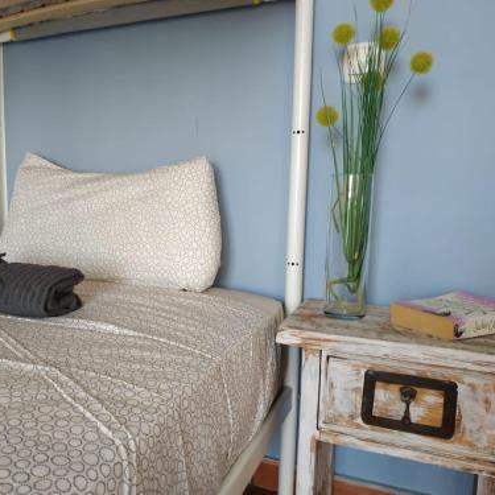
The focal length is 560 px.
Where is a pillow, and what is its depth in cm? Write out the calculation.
Pixel: (118, 222)
Endpoints: (9, 214), (221, 232)
Apparent span = √((221 - 9)² + (232 - 214)²) = 213 px
Real span ≈ 56.7 cm
Distance = focal length · real span / apparent span = 560 · 56.7 / 213 = 149.1 cm
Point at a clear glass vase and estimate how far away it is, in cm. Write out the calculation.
Pixel: (349, 244)
Endpoints: (343, 318), (353, 174)
Apparent span = √((353 - 343)² + (318 - 174)²) = 144 px
Real span ≈ 31.5 cm
Distance = focal length · real span / apparent span = 560 · 31.5 / 144 = 122.5 cm
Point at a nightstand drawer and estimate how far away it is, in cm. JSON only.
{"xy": [417, 407], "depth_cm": 106.4}
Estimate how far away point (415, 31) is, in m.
1.310
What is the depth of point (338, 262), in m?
1.229
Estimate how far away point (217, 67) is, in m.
1.551
